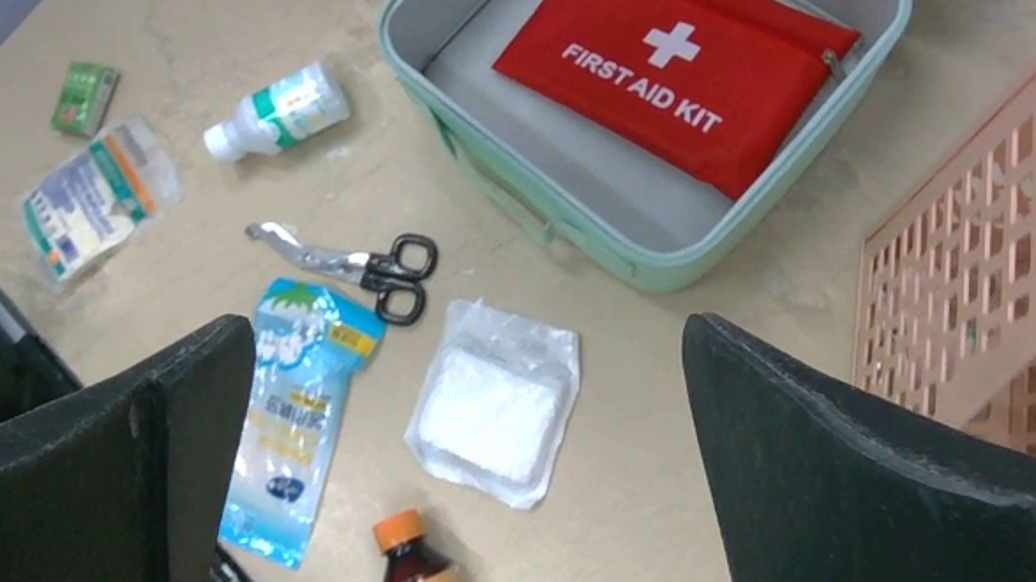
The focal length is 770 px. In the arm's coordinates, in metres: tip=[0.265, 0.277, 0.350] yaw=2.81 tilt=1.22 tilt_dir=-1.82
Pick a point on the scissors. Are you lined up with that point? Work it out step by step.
Scissors: pixel (380, 272)
Going straight down, the gripper lands at: (598, 441)
Offset right in the image ≈ -0.139 m
Offset up in the image ≈ 0.113 m
Image right, in the arm's axes = (cos(yaw), sin(yaw)) = (cos(2.81), sin(2.81)) = (-0.946, 0.326)
Image up, in the arm's axes = (-sin(yaw), cos(yaw)) = (-0.326, -0.946)
Move = offset right × image right + offset up × image up = -0.139 × (-0.946, 0.326) + 0.113 × (-0.326, -0.946) = (0.095, -0.152) m
Goal = tip + move = (0.265, 0.277) + (0.095, -0.152) = (0.360, 0.125) m
Length of the move = √(0.095² + (-0.152)²) = 0.179 m
Lined up (within 0.02 m)? 0.179 ≥ 0.02, so no
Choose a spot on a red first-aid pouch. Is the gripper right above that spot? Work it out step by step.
Red first-aid pouch: pixel (687, 60)
Going straight down, the gripper lands at: (598, 441)
Offset right in the image ≈ 0.071 m
Offset up in the image ≈ 0.231 m
Image right, in the arm's axes = (cos(yaw), sin(yaw)) = (cos(2.81), sin(2.81)) = (-0.946, 0.326)
Image up, in the arm's axes = (-sin(yaw), cos(yaw)) = (-0.326, -0.946)
Move = offset right × image right + offset up × image up = 0.071 × (-0.946, 0.326) + 0.231 × (-0.326, -0.946) = (-0.142, -0.195) m
Goal = tip + move = (0.265, 0.277) + (-0.142, -0.195) = (0.123, 0.082) m
Length of the move = √((-0.142)² + (-0.195)²) = 0.241 m
Lined up (within 0.02 m)? 0.241 ≥ 0.02, so no
